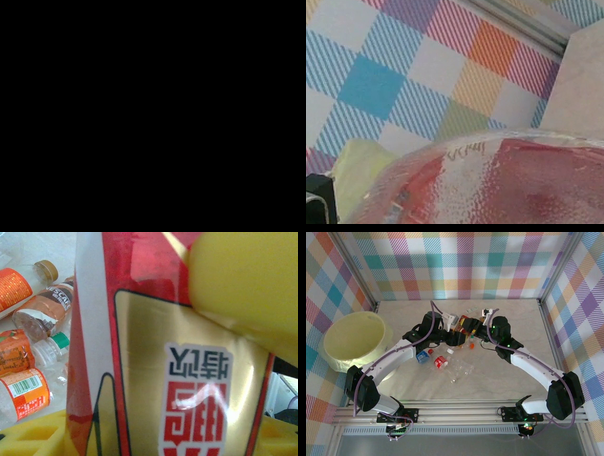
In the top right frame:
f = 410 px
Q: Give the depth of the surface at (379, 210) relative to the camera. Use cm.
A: 7.4 cm
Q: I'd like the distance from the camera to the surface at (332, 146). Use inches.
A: 27.6 in
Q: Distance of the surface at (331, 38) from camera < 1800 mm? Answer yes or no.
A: yes
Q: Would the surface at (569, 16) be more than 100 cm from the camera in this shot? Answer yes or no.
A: no
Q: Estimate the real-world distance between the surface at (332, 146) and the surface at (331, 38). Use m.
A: 0.179 m
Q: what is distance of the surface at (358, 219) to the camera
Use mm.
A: 74 mm
